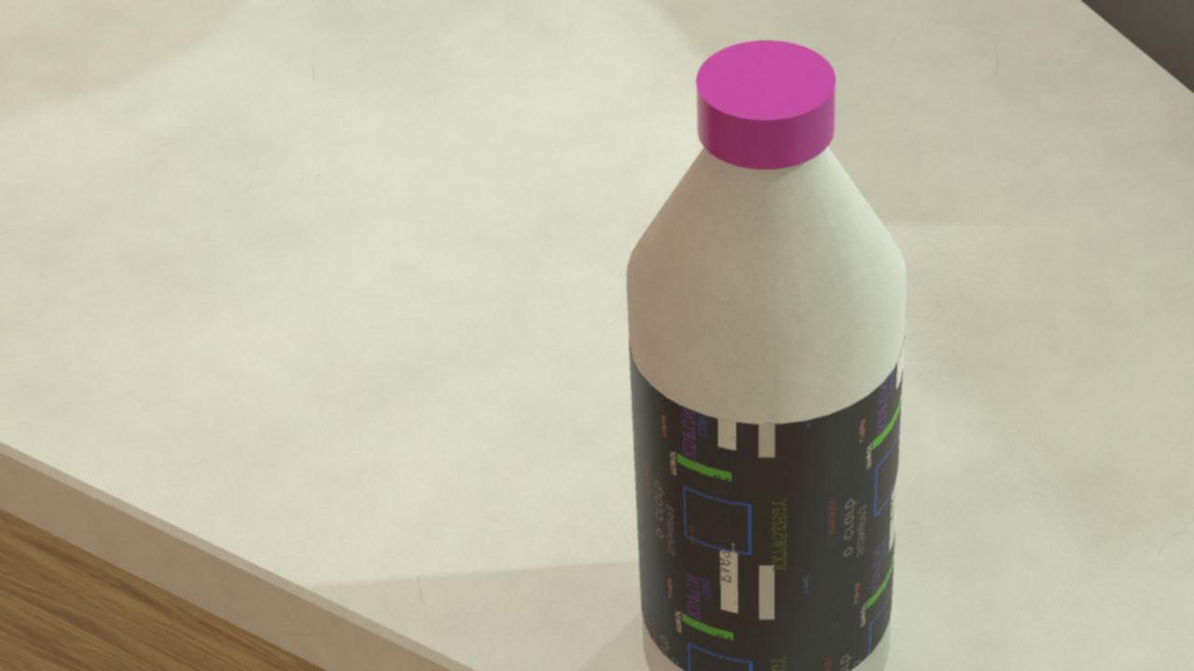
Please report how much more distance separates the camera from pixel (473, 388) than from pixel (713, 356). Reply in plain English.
The distance from the camera to pixel (473, 388) exceeds that to pixel (713, 356) by 18.1 cm.
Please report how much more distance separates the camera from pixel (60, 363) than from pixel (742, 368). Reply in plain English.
The distance from the camera to pixel (60, 363) exceeds that to pixel (742, 368) by 19.8 cm.
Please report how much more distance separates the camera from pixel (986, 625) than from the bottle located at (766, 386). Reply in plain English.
The distance from the camera to pixel (986, 625) exceeds that to the bottle located at (766, 386) by 10.0 cm.
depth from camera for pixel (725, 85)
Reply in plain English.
Pixel (725, 85) sits 54.3 cm from the camera.
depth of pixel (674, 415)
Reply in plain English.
Measured from the camera, pixel (674, 415) is 57.6 cm away.
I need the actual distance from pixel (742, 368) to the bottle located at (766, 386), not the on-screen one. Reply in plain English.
The actual distance between pixel (742, 368) and the bottle located at (766, 386) is close to 0.7 cm.
